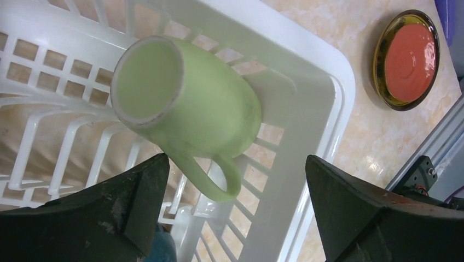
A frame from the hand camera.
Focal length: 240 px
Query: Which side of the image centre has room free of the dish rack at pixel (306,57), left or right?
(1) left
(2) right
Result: 1
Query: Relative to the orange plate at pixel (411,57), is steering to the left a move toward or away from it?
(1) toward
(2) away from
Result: 2
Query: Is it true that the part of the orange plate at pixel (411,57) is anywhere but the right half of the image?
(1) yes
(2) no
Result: 2
